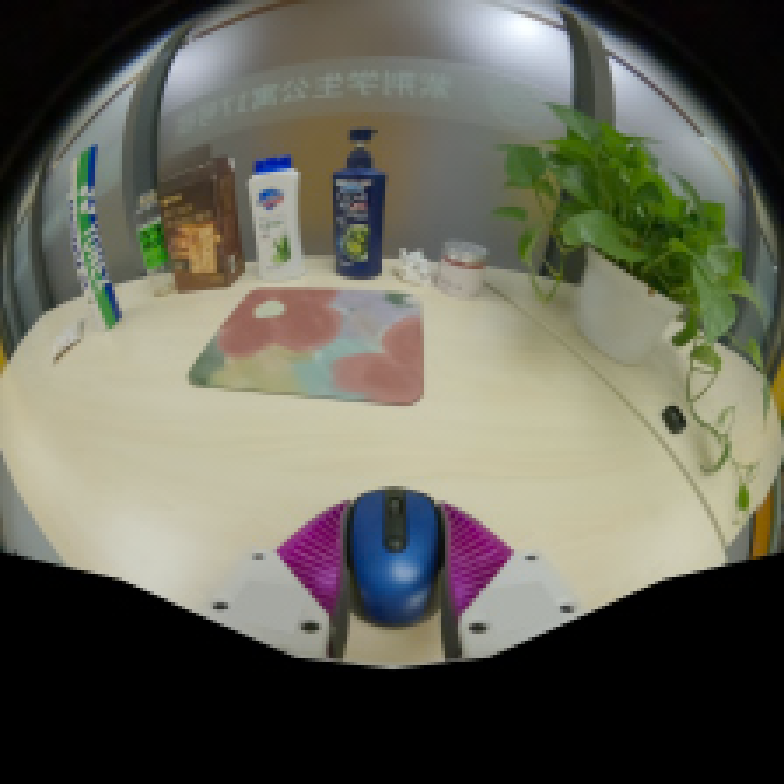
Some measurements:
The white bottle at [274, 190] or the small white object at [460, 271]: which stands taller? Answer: The white bottle
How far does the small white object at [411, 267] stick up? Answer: 3.8 cm
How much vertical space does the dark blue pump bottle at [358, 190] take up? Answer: 18.7 cm
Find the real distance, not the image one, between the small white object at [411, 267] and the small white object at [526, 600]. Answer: 44.6 cm
